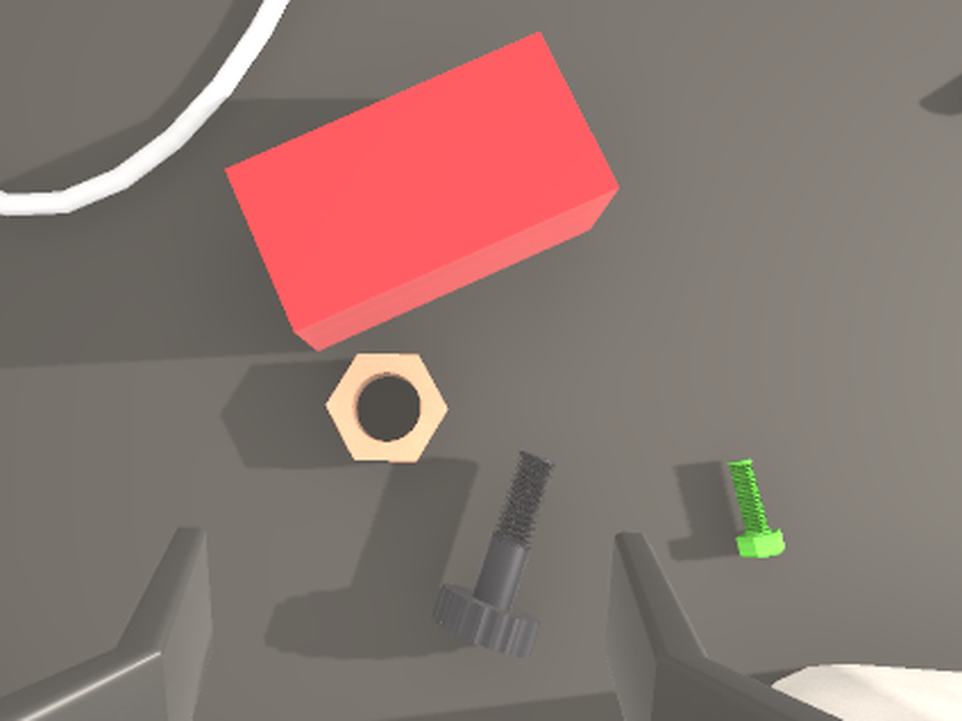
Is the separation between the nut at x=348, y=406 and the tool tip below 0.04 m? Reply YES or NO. NO
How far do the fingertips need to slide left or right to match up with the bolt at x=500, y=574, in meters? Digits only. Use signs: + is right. +0.021
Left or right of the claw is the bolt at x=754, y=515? right
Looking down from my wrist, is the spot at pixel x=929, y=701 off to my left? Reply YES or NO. NO
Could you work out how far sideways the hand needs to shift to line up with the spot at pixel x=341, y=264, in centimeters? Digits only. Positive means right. -1.5
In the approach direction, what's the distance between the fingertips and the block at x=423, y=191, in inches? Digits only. 3.3
